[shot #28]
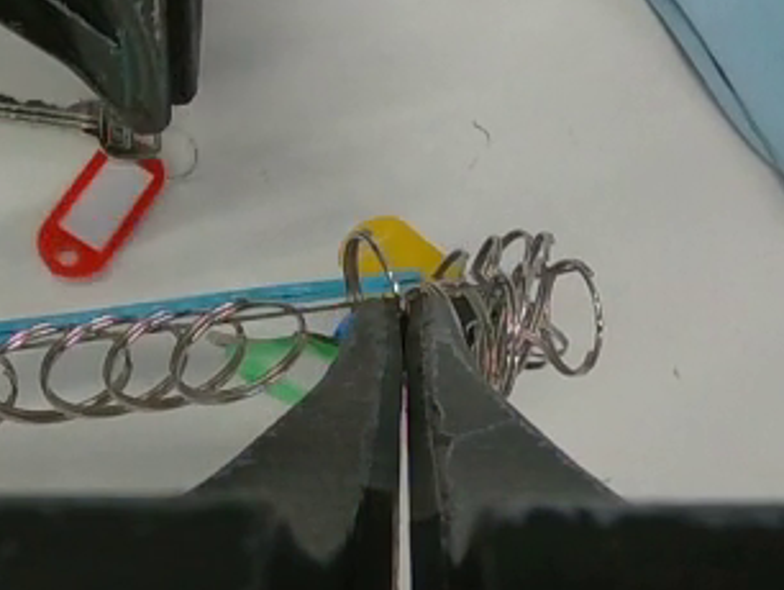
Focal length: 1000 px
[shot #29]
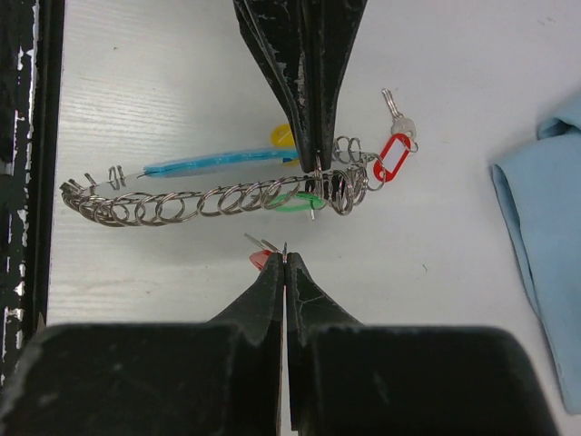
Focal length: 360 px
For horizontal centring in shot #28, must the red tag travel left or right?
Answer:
right
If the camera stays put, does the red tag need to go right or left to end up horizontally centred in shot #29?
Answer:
left
